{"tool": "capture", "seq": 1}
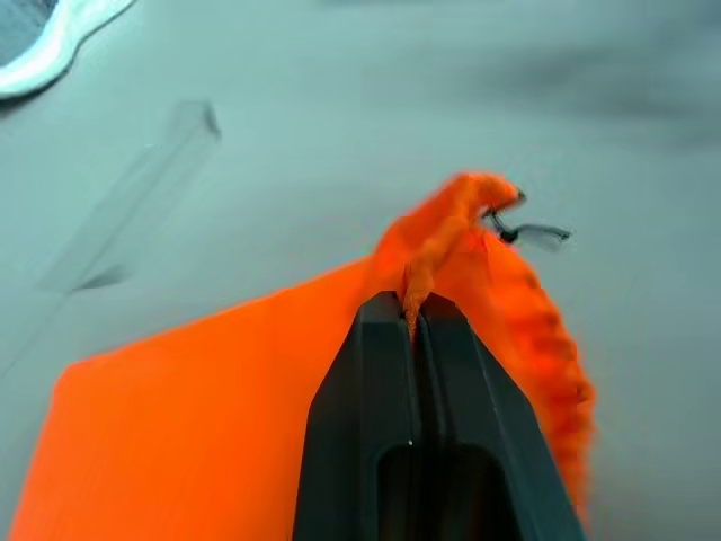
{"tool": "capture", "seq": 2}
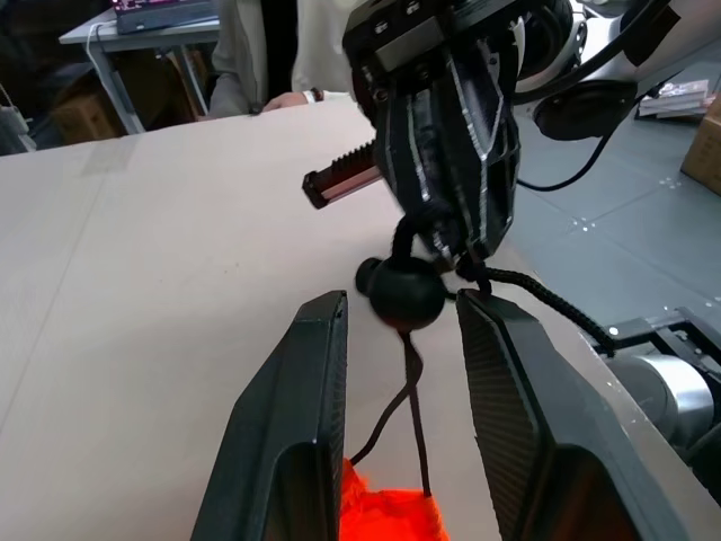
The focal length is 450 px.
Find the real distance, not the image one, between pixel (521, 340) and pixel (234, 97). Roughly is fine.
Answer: 1027 mm
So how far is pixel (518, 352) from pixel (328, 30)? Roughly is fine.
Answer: 831 mm
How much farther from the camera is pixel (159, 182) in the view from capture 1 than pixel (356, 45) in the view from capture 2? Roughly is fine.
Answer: 135 mm
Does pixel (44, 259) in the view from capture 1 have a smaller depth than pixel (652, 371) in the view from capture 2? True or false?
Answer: true
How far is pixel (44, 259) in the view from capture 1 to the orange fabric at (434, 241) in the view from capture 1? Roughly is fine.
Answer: 239 mm
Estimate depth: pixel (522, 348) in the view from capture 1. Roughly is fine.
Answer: 120 mm
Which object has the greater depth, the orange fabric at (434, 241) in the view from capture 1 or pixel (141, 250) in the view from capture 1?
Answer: pixel (141, 250) in the view from capture 1
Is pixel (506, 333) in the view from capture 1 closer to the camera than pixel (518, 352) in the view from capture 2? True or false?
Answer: false
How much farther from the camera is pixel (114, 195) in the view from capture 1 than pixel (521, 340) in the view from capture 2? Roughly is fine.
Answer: 195 mm
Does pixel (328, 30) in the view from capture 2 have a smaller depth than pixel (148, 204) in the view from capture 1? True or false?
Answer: false
